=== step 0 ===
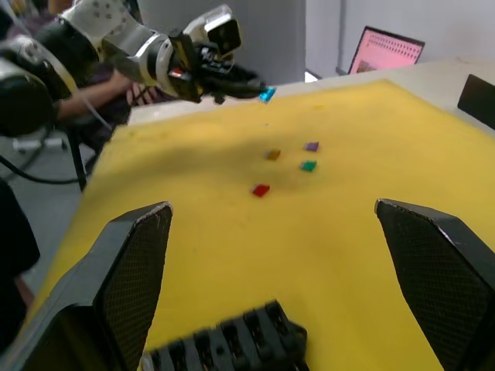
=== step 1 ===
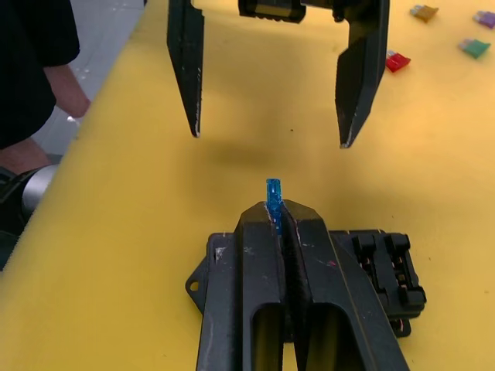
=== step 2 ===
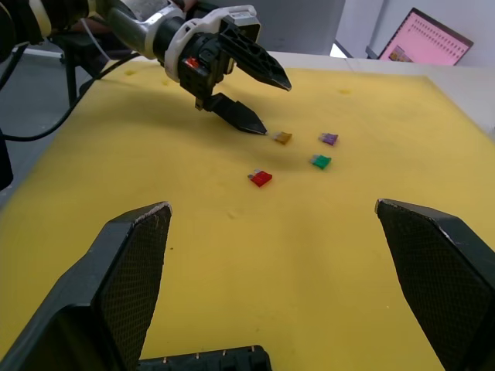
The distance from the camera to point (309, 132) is 35 centimetres.
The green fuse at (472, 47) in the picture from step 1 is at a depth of 23 centimetres.
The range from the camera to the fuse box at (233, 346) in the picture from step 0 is 17 centimetres.
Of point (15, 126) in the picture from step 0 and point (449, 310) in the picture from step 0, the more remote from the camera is point (15, 126) in the picture from step 0.
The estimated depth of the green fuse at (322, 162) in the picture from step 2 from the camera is 30 centimetres.
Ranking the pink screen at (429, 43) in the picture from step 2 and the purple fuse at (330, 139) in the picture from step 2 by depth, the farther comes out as the pink screen.
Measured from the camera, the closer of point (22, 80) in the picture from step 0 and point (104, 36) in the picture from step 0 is point (22, 80) in the picture from step 0.
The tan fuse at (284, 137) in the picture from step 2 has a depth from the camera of 33 centimetres.
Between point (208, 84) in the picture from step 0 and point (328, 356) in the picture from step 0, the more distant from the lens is point (208, 84) in the picture from step 0.
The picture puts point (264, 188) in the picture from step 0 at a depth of 33 centimetres.
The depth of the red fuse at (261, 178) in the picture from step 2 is 27 centimetres.
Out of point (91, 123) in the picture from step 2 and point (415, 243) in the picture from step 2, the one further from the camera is point (91, 123) in the picture from step 2.
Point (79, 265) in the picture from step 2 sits 6 centimetres from the camera.
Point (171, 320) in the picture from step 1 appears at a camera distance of 14 centimetres.
